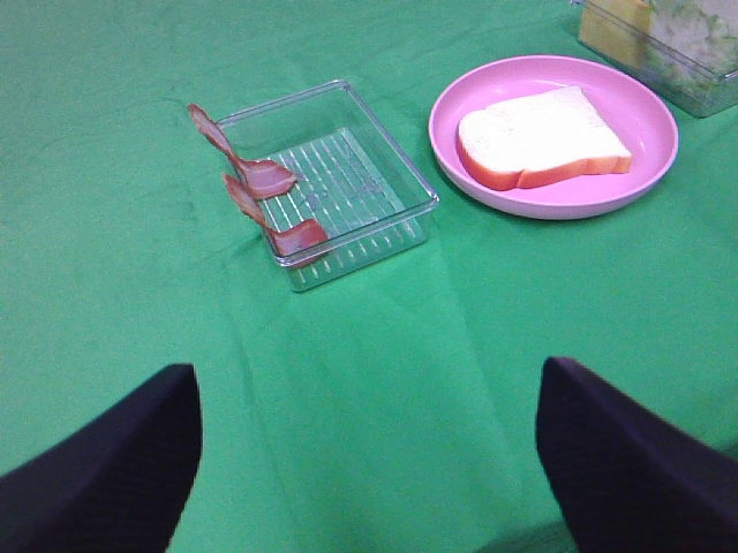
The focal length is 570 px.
How far back from the lens is point (238, 125)? Answer in a sentence.
Answer: The camera is separated from point (238, 125) by 529 millimetres.
What's the spatial distance between point (563, 506) and point (238, 125)? Answer in a sentence.
Answer: Point (563, 506) and point (238, 125) are 477 millimetres apart.
Give me the range from the camera to point (608, 239). Answer in a sentence.
Answer: Judging by eye, point (608, 239) is 455 millimetres from the camera.
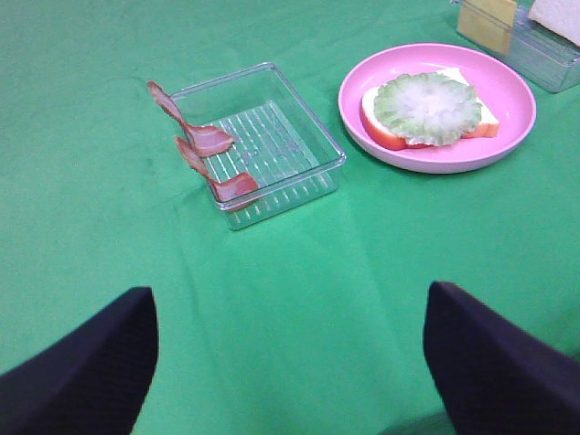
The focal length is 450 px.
How far back from the lens is point (234, 81)? Answer in a sentence.
Answer: The camera is separated from point (234, 81) by 534 millimetres.
What's the spatial distance between point (230, 361) and point (327, 135)? Answer in a sentence.
Answer: Point (230, 361) and point (327, 135) are 229 millimetres apart.
Give me the range from the camera to point (60, 141). Answer in a sentence.
Answer: Judging by eye, point (60, 141) is 550 millimetres from the camera.
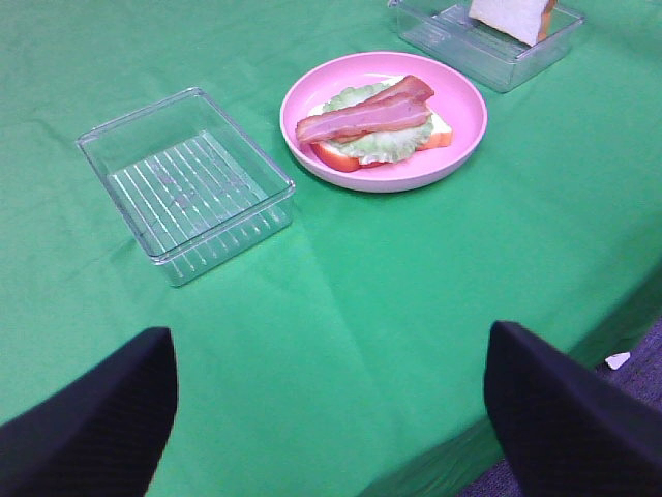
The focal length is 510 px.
How far back from the lens is point (527, 182)? Answer in a sentence.
Answer: The camera is separated from point (527, 182) by 491 millimetres.
What's the spatial distance between point (391, 90) and point (562, 140)? Answer in a sentence.
Answer: Point (391, 90) and point (562, 140) are 182 millimetres apart.
Give me the range from the camera to point (291, 69). Answer in a sentence.
Answer: Judging by eye, point (291, 69) is 636 millimetres from the camera.
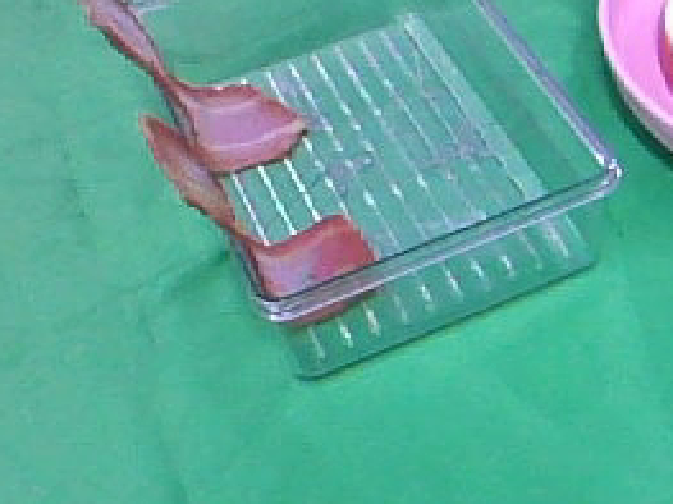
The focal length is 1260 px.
How far back from the lens is point (16, 277)? Answer in a sentence.
Answer: The camera is separated from point (16, 277) by 503 millimetres.
What's the spatial distance between point (474, 57) and point (134, 349)? Answer in a sentence.
Answer: Point (474, 57) and point (134, 349) are 183 millimetres apart.
Give me the range from the camera to point (57, 390). Answer in a sentence.
Answer: Judging by eye, point (57, 390) is 462 millimetres from the camera.
